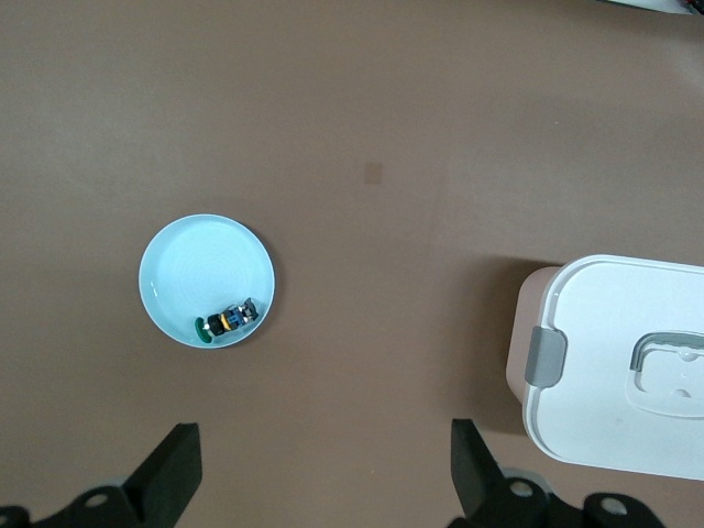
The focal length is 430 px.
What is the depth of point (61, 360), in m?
0.605
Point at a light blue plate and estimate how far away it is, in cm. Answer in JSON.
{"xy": [204, 263], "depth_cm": 59.5}
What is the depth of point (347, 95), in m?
0.578
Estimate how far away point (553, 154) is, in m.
0.590
